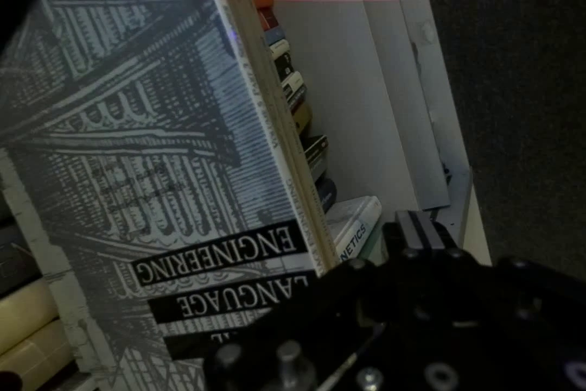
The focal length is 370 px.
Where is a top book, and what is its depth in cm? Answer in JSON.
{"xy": [160, 190], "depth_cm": 17.4}
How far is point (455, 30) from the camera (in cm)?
122.5
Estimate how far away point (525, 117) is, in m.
1.225
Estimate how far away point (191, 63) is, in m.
0.148
